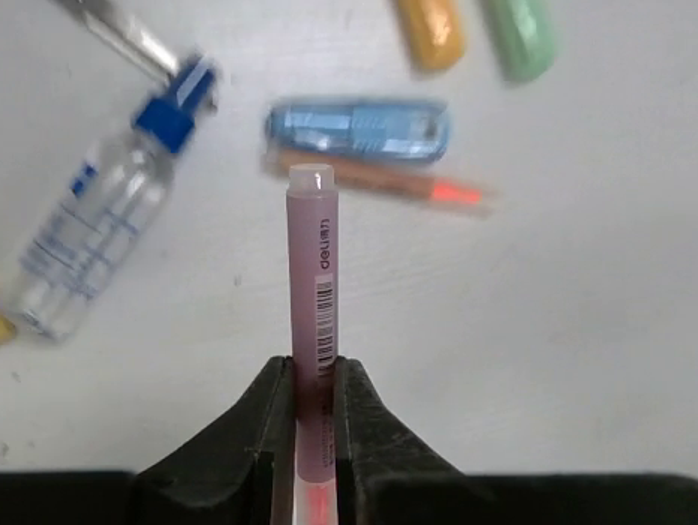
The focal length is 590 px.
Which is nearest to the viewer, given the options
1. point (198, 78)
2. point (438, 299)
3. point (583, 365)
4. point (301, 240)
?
point (301, 240)

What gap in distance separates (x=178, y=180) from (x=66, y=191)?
0.047 m

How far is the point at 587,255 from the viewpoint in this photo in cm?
32.5

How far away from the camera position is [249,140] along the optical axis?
27.3cm

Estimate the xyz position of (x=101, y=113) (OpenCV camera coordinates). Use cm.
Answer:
(-10.7, -6.4, 25.6)

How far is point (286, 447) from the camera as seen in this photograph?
86 millimetres

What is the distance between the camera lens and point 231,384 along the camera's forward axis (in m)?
0.276

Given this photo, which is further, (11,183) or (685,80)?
(685,80)

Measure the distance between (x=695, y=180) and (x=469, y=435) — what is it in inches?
7.76

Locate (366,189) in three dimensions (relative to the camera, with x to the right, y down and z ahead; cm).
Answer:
(0.8, -3.5, 28.7)

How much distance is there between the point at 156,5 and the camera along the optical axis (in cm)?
26.0

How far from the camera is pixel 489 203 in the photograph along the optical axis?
307 mm

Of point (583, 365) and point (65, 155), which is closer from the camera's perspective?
point (65, 155)

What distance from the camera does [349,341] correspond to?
0.291 m

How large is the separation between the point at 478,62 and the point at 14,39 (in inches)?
8.30

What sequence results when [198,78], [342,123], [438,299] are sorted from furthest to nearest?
[438,299]
[342,123]
[198,78]

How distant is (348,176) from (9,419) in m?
0.187

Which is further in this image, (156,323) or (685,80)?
(685,80)

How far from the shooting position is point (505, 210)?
0.310m

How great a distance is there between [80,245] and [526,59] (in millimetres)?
226

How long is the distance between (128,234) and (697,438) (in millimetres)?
349

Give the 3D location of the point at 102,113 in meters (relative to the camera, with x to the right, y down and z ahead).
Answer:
(-0.106, -0.064, 0.256)

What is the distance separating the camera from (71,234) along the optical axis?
0.251 meters
